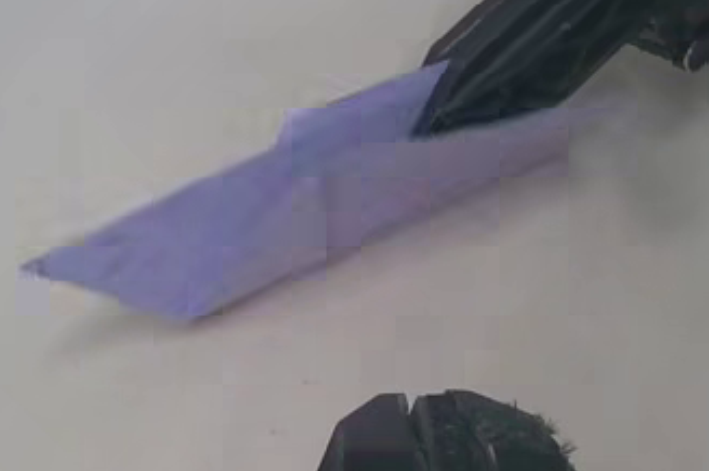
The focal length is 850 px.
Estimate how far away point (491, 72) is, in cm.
20.3
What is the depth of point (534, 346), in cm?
19.7
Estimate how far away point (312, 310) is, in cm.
21.7
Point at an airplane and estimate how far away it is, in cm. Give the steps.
Location: (295, 221)
Endpoints: (281, 130), (340, 256)
Span in pixels = √((340 - 281)² + (256 - 130)²) = 139 px
Actual span ≈ 3.6 cm
Depth = focal length · actual span / span in pixels = 850 · 3.6 / 139 = 22.0 cm
